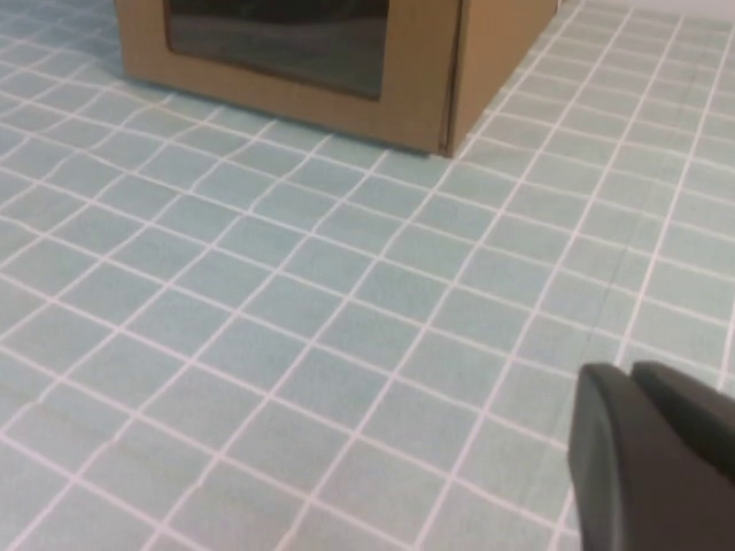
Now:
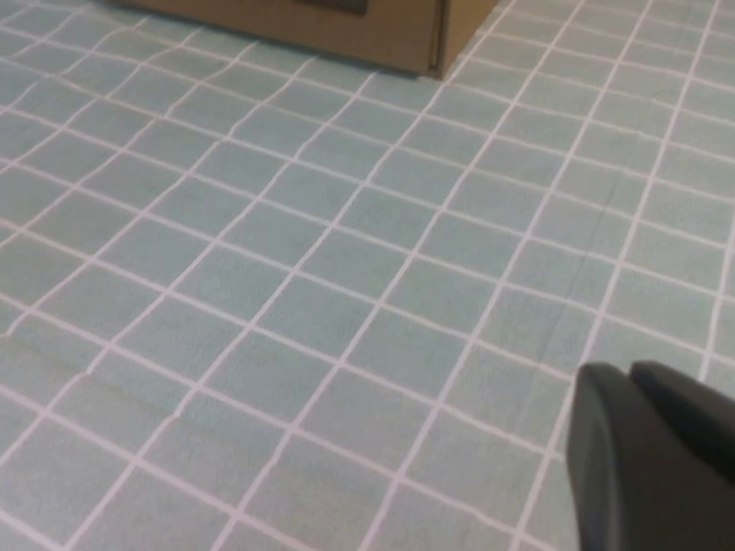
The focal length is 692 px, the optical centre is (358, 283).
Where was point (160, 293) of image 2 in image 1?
[184, 363]
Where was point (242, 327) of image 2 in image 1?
[262, 397]
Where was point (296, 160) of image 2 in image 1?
[314, 234]
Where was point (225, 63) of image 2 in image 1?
[246, 140]
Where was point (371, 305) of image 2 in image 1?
[385, 377]
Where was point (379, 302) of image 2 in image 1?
[393, 374]
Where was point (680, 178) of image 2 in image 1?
[681, 256]
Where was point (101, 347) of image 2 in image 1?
[128, 415]
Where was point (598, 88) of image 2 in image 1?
[602, 168]
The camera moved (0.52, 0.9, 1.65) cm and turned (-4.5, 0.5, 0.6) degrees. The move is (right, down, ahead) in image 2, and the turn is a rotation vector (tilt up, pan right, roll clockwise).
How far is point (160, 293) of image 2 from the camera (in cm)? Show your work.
Match in image 1: (184, 363)
Lens distortion: small
Without the rotation = (184, 363) rotated by (4.5, -0.5, -0.6) degrees = (179, 310)
Shift in x = 179 - 160 = 19 px
Pixels from centre = 179 - 358 = -179 px
Depth = (focal length * move right - pixels from centre * move ahead) / shift = (692 * 0.52 - (-179) * 1.65) / 19 = (359.84 - (-295.35)) / 19 = 655.19 / 19 = 34.5 cm
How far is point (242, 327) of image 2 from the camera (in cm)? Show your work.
Match in image 1: (262, 397)
Lens distortion: small
Without the rotation = (262, 397) rotated by (4.5, -0.5, -0.6) degrees = (258, 343)
Shift in x = 258 - 242 = 16 px
Pixels from centre = 258 - 358 = -100 px
Depth = (focal length * move right - pixels from centre * move ahead) / shift = (692 * 0.52 - (-100) * 1.65) / 16 = (359.84 - (-165)) / 16 = 524.84 / 16 = 32.8 cm
